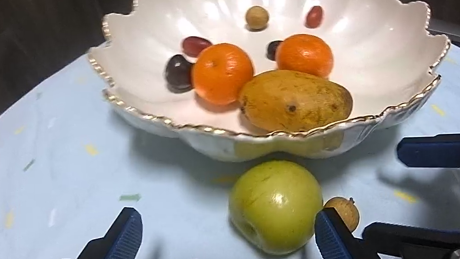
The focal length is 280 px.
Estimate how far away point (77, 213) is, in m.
0.176
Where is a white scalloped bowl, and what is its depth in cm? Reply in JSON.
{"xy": [157, 18], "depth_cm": 26.8}
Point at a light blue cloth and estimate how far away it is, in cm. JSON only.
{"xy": [58, 173], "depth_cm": 20.3}
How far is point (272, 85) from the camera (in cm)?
17.4
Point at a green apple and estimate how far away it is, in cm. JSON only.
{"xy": [275, 205], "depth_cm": 12.2}
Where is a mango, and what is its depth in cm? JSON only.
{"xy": [295, 99], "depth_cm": 16.5}
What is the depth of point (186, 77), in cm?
22.6
